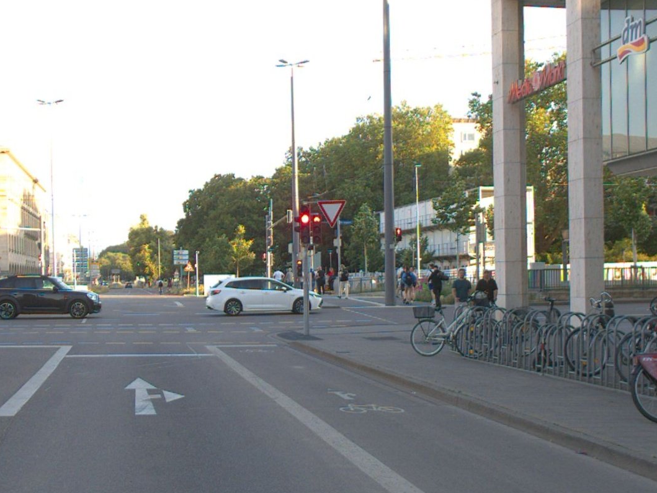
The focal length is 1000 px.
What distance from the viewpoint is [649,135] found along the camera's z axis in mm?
28098

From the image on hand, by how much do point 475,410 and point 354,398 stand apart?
73.9 inches

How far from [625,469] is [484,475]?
1.23 m

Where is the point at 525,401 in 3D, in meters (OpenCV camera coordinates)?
(2.39, 1.80, 12.29)

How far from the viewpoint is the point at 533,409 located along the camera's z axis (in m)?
11.3

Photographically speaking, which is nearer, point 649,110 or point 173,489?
point 173,489

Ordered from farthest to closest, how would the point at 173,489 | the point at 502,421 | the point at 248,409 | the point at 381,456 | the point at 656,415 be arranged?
1. the point at 248,409
2. the point at 502,421
3. the point at 656,415
4. the point at 381,456
5. the point at 173,489

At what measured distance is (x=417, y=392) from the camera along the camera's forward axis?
14.4 meters

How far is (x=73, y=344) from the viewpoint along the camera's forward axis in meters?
25.0

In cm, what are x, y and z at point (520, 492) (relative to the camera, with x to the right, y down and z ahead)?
(142, 174, 745)

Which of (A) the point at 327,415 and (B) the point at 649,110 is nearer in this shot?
(A) the point at 327,415

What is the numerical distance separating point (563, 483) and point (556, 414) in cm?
322

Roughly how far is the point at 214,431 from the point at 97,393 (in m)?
4.08

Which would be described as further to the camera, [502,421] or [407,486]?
[502,421]

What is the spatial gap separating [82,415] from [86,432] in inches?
46.0

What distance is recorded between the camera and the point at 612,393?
1348 centimetres

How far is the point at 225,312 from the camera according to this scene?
38.8 metres

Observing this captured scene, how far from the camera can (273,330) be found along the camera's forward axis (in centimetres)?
3125

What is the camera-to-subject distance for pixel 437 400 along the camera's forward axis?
1345cm

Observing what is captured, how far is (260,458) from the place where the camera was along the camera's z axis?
8717 mm

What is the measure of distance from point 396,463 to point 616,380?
21.1ft

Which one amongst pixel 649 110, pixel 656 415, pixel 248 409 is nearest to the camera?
pixel 656 415

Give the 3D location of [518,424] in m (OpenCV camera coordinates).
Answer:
(2.06, 1.84, 10.95)
